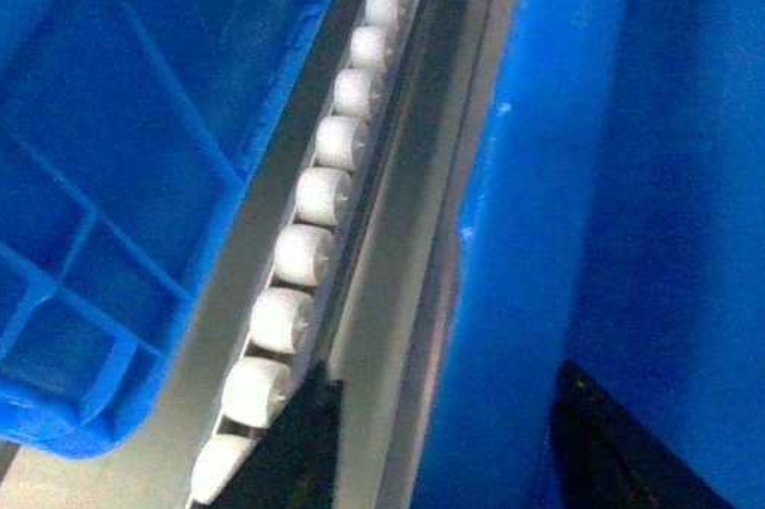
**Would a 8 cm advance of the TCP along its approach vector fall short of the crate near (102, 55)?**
yes

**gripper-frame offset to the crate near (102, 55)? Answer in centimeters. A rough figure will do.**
Shift 11 cm to the left, 2 cm up and 15 cm forward.

